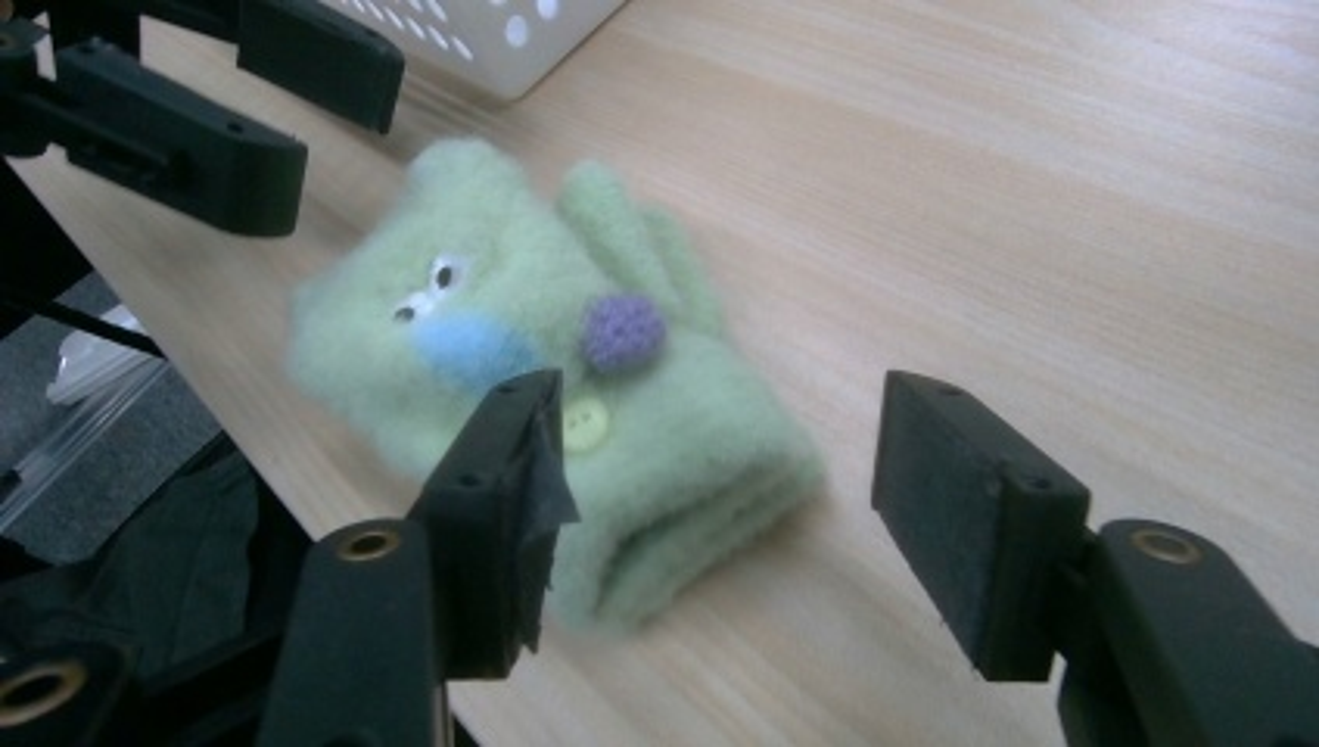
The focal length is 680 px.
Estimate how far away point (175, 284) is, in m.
0.249
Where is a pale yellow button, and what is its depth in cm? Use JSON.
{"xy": [583, 412], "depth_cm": 13.1}
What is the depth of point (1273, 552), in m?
0.121
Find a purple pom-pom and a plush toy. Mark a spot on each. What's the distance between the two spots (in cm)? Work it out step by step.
Purple pom-pom: pixel (623, 322), depth: about 12.9 cm
Plush toy: pixel (496, 287), depth: about 13.4 cm
Offset in the image plane: about 2.7 cm
Depth offset = 13.4 - 12.9 = 0.5 cm
Distance = sqrt(offset in the image plane^2 + depth offset^2) = sqrt(2.7^2 + 0.5^2) = 2.7 cm
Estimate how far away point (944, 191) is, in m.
0.176
